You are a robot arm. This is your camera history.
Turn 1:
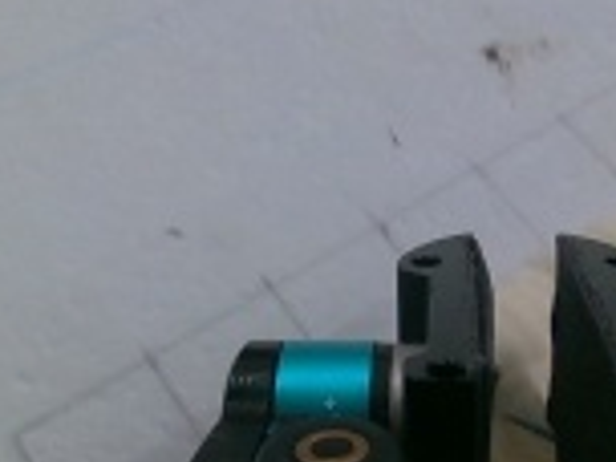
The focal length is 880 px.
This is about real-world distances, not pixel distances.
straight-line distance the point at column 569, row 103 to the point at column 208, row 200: 65 mm.
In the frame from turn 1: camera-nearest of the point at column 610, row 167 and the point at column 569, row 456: The point at column 569, row 456.
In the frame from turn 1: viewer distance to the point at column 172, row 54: 158 mm.
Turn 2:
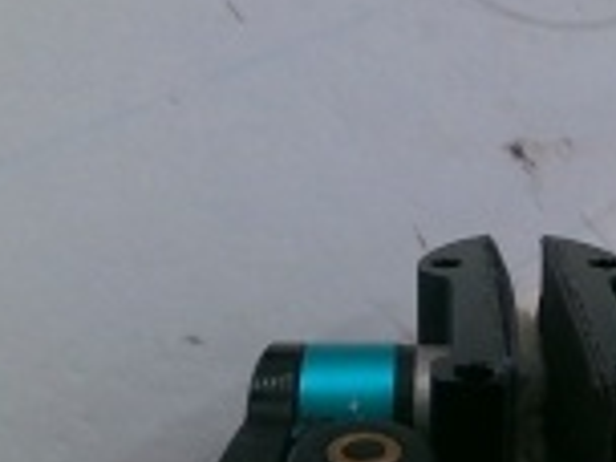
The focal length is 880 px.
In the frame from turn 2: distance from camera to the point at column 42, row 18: 159 mm.
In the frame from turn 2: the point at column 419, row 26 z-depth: 168 mm.
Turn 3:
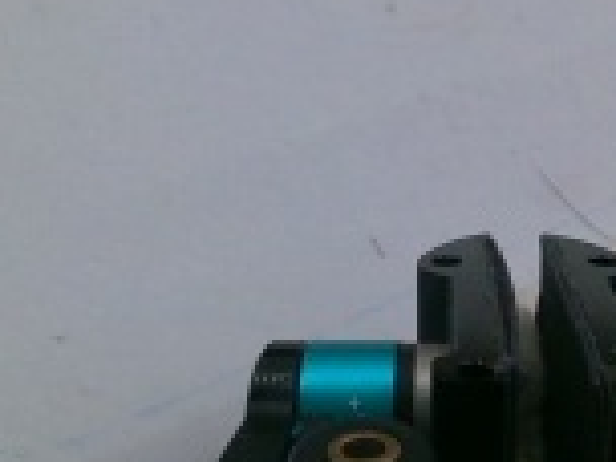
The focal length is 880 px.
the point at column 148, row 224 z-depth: 173 mm.
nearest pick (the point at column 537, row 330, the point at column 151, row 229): The point at column 537, row 330.
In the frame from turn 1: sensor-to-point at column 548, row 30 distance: 162 mm.
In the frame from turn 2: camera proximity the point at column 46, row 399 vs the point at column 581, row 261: The point at column 581, row 261.
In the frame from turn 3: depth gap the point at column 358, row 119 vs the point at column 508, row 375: 118 mm.
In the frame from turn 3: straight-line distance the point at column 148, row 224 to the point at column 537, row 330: 92 mm.
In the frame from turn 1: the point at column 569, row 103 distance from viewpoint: 152 mm.
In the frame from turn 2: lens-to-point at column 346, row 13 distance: 168 mm.
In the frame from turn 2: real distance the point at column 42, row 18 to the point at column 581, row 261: 106 mm.
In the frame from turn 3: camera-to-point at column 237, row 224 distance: 175 mm.
